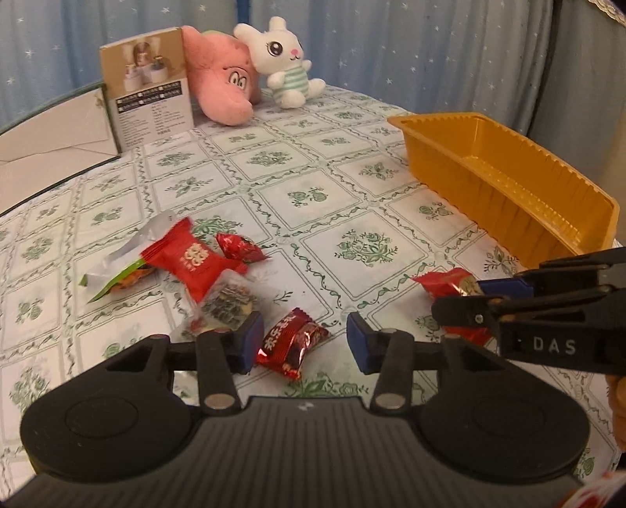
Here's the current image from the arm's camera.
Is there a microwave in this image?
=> Nope.
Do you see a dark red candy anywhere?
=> Yep.
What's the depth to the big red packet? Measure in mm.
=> 188 mm.
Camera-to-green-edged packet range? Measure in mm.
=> 181 mm.
